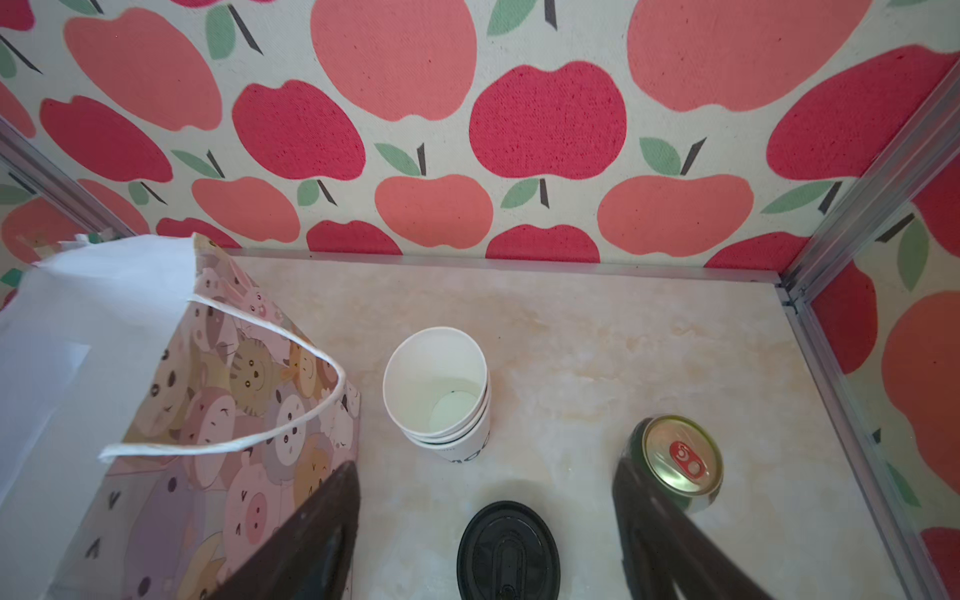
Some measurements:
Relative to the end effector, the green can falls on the right.
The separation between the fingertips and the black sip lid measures 251 millimetres.
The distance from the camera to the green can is 247 millimetres.
